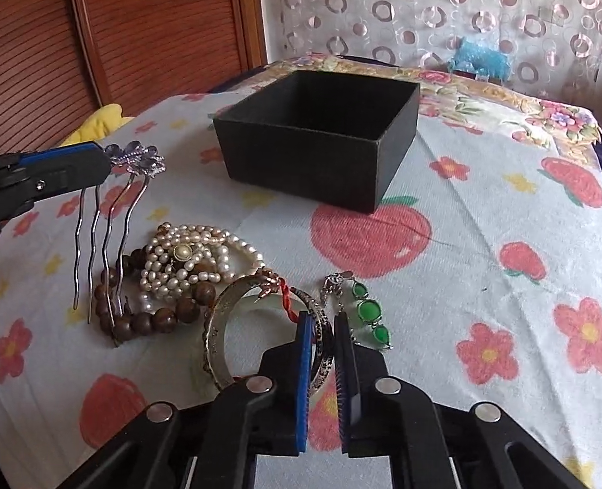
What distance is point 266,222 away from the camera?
222 mm

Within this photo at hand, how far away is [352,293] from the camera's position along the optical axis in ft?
0.57

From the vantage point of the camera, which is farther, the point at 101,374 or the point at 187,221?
the point at 187,221

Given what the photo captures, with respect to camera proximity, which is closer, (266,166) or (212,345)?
(212,345)

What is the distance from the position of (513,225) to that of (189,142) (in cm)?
32.3

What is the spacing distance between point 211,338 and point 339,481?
91mm

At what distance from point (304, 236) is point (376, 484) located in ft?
0.50

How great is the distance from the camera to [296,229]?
0.21 metres

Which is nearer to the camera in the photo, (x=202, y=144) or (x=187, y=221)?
(x=187, y=221)

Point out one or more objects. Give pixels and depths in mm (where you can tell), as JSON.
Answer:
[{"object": "jewelled hair comb", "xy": [136, 159], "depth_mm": 146}, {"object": "black box", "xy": [320, 138], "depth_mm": 191}, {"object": "silver bangle", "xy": [220, 335]}]

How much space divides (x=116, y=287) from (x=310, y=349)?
0.16 m

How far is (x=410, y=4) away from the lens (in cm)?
146.7

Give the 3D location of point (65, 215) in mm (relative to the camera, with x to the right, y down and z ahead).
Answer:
(-246, -29, 269)

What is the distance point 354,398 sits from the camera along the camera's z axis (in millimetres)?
77

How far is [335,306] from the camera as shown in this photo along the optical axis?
0.17 m

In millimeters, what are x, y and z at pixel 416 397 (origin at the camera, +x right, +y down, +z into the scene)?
(29, 39, 72)

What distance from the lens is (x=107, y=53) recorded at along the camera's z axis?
70.6cm

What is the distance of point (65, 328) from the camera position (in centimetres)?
17.4
